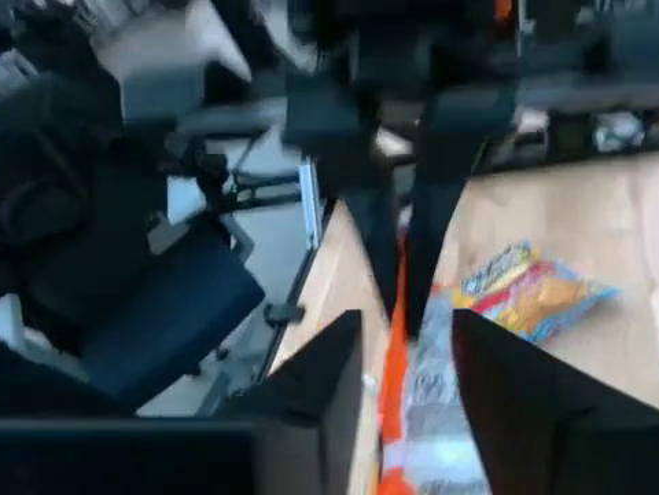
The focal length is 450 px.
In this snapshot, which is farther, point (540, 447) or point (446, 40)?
point (446, 40)

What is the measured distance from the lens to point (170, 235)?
1560 mm

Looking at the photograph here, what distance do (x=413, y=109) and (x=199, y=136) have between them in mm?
85

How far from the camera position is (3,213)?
1.096m

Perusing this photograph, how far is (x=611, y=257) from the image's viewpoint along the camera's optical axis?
45.1 centimetres

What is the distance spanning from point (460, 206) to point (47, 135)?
3.590 ft

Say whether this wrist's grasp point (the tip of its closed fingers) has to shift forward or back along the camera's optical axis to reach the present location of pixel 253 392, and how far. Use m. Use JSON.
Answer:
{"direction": "back", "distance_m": 0.043}

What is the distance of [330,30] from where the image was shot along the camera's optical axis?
13.7 cm

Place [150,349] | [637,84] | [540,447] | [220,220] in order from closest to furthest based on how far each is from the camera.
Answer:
1. [540,447]
2. [637,84]
3. [150,349]
4. [220,220]

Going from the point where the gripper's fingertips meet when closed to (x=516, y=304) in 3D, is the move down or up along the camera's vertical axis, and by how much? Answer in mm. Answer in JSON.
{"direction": "down", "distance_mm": 36}

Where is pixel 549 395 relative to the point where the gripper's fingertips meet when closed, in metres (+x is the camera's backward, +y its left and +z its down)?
(0.047, -0.013, 0.002)

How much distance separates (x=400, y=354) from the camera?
149 mm

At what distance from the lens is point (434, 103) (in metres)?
0.134

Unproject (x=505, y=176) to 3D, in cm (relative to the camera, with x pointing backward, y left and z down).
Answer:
(-60.7, -24.9, -9.9)

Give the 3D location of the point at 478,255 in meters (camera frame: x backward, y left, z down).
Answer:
(-0.535, -0.184, 0.009)

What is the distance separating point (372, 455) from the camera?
428mm

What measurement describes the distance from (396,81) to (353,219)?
0.045m

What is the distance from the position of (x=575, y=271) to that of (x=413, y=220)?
1.310 feet

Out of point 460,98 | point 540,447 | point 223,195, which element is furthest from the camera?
point 223,195

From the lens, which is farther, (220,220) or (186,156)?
(220,220)

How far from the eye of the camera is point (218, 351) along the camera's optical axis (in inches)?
64.24

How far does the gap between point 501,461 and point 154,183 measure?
4.666 ft

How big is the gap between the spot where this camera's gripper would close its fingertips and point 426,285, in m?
0.041

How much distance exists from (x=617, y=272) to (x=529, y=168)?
21.0 centimetres

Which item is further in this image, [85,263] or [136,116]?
[85,263]

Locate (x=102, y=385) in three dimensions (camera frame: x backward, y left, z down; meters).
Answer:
(-1.168, 0.576, 0.352)

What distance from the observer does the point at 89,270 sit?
130.4cm
